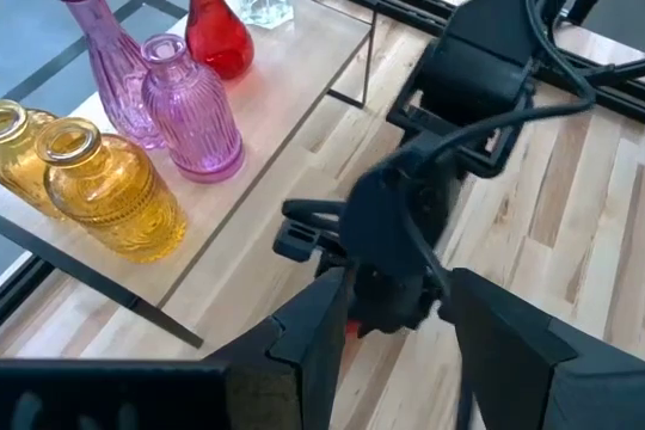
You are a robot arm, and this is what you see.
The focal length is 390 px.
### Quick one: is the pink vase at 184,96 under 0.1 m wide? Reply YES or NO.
YES

